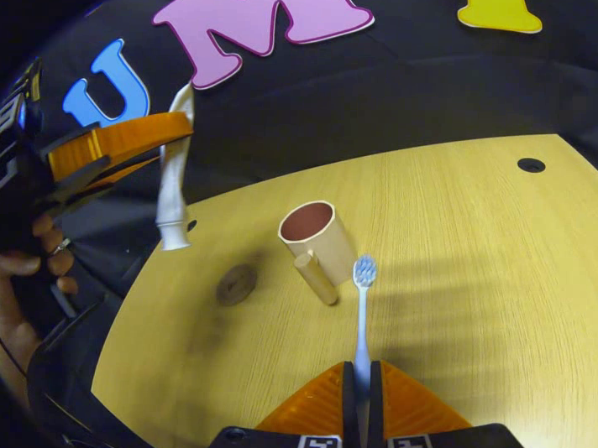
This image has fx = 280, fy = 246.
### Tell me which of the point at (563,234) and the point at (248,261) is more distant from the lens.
point at (248,261)

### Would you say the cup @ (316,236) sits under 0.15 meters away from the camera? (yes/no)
no

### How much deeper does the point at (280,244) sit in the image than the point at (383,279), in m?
0.163

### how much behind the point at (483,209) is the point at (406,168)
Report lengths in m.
0.170

